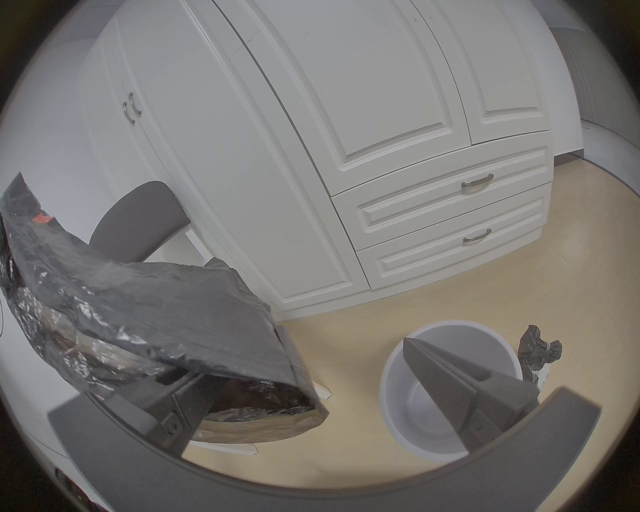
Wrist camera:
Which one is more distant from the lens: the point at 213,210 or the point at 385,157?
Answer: the point at 213,210
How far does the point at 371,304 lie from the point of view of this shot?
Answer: approximately 65.4 cm
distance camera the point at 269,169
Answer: approximately 39.0 cm
